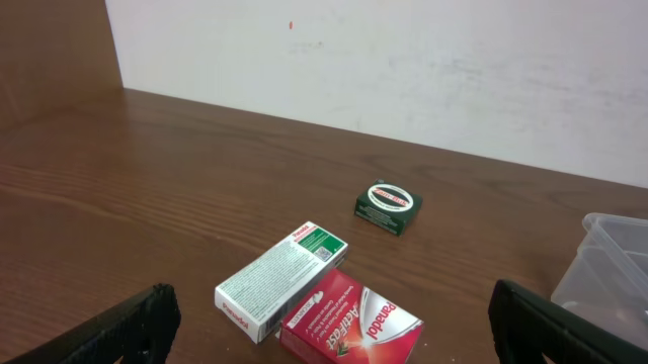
**Along the approach vector, what's the offset from the TCP to the dark green box @ <388, 206>? Report lengths in millimeters. A rough figure will do. Tell me briefly.**
That'd be 261mm.

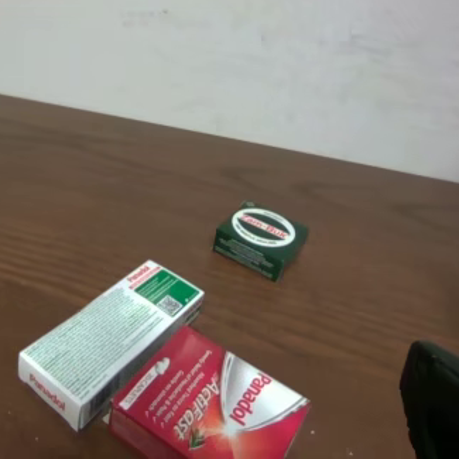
**Along the approach vector, what's the offset from the TCP to the dark green box @ <260, 239>? Report lengths in millimeters. A rough figure will do. Tell me briefly.**
That'd be 262mm.

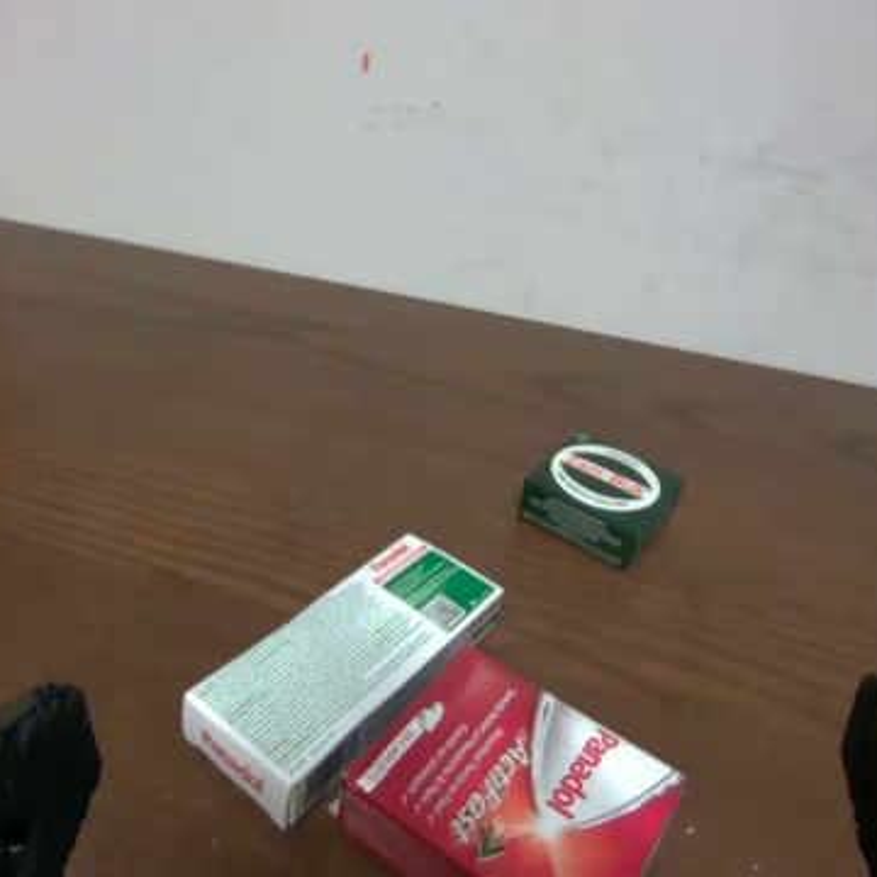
**Along the approach vector, what's the offset from the TCP to the dark green box @ <600, 498>? Report lengths in millimeters. A rough figure will do. Tell me briefly.**
That'd be 262mm.

